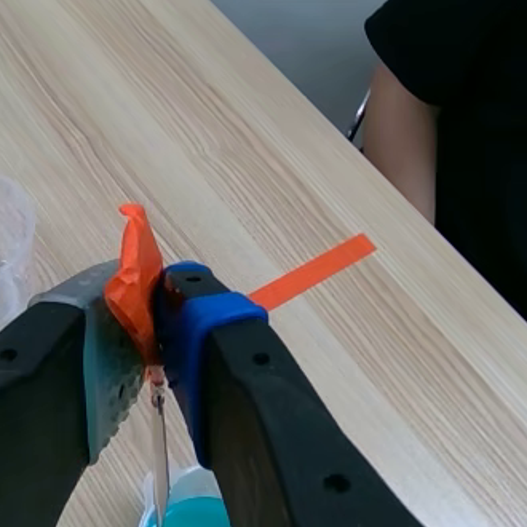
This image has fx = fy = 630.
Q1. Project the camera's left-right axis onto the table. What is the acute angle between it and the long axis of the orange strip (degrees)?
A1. 37

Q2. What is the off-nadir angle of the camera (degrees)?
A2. 35

